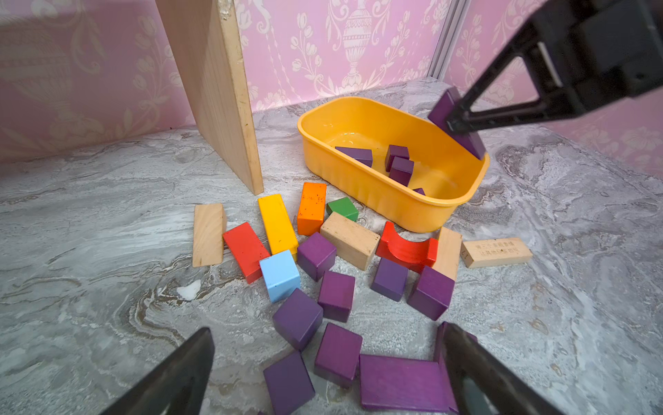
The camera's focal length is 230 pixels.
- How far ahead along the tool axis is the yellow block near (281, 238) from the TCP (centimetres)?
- Roughly 15.0 cm ahead of the tips.
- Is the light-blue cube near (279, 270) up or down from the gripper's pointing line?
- You'd move down.
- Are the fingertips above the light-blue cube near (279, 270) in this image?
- No.
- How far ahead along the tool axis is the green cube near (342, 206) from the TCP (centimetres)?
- Roughly 19.9 cm ahead of the tips.
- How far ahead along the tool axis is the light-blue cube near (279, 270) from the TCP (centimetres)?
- Roughly 10.3 cm ahead of the tips.
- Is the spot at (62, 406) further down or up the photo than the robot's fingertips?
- The spot at (62, 406) is further down in the photo.
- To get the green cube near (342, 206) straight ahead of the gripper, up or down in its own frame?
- In the gripper frame, pointing straight at the green cube near (342, 206) requires the gripper to move down.
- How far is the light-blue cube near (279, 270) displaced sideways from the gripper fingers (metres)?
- That's 0.045 m to the left.
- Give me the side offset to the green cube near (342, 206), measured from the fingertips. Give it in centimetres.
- My estimate is 1.6 cm to the right.
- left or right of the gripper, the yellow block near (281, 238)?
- It's left for the yellow block near (281, 238).
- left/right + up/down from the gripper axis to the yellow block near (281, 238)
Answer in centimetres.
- Move 5.2 cm to the left and 6.0 cm down.
